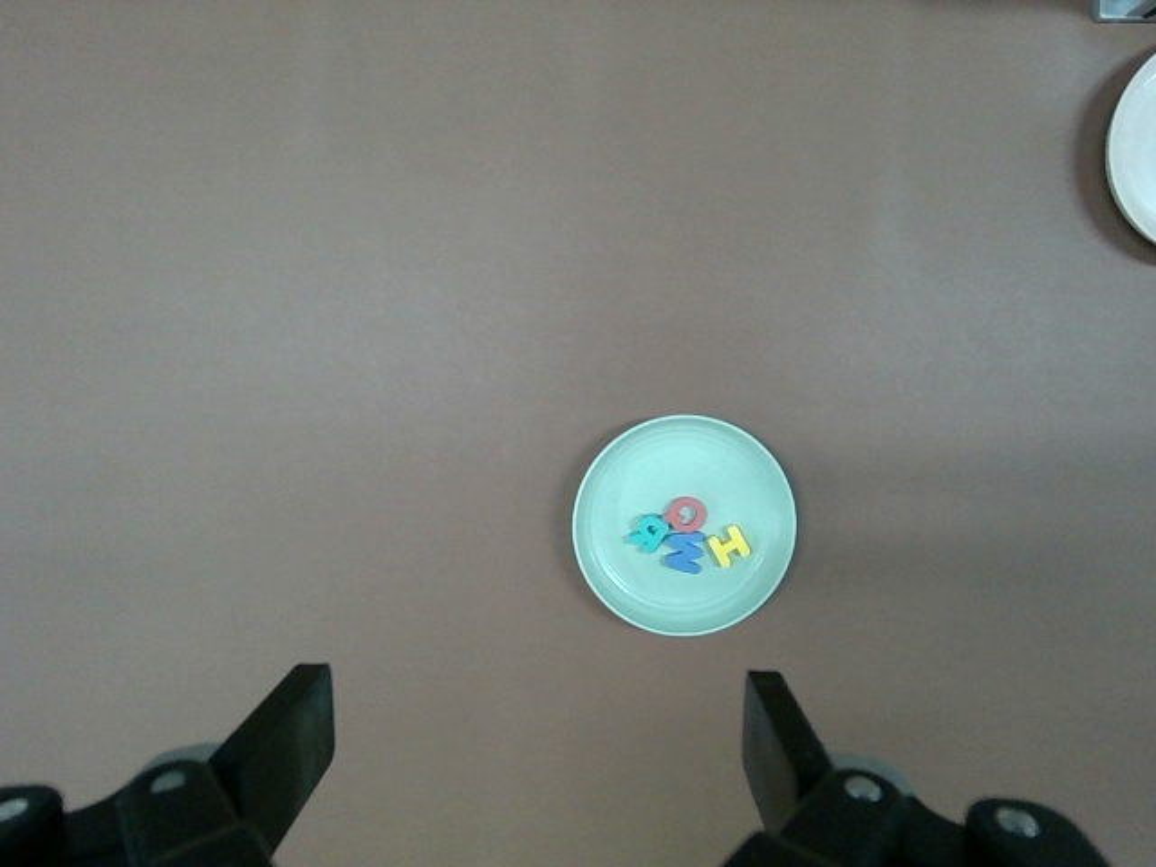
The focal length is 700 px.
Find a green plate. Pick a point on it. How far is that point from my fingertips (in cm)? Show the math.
Where the fingertips would meet: at (539, 705), depth ≈ 16.4 cm
Green plate: at (615, 490), depth ≈ 64.0 cm
Ahead = object depth − fingertip depth = 64.0 − 16.4 = 47.6 cm
Right of the fingertips ≈ 3.9 cm
Down from the fingertips ≈ -1.7 cm
Total distance = √(ahead² + right² + down²) = √(47.6² + 3.9² + (-1.7)²) = 47.8 cm
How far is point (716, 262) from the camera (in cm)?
63.0
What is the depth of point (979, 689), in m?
0.658
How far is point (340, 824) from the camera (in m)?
0.668
